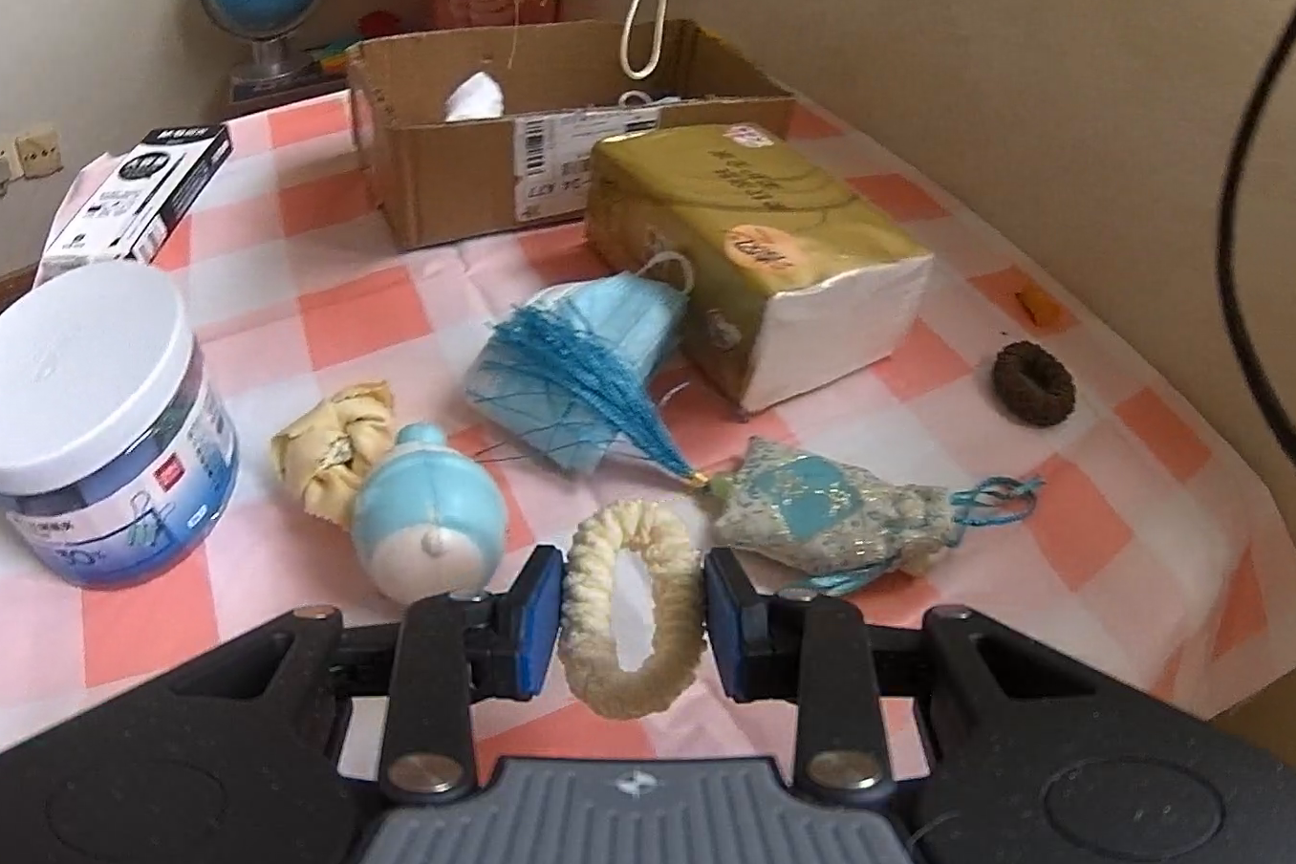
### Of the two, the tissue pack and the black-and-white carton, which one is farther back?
black-and-white carton

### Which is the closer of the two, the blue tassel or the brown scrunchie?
blue tassel

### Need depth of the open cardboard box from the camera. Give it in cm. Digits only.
31.5

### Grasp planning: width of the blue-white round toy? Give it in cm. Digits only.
4.5

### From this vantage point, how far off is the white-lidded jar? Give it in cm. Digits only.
16.0

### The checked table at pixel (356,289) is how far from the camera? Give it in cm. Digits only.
31.4

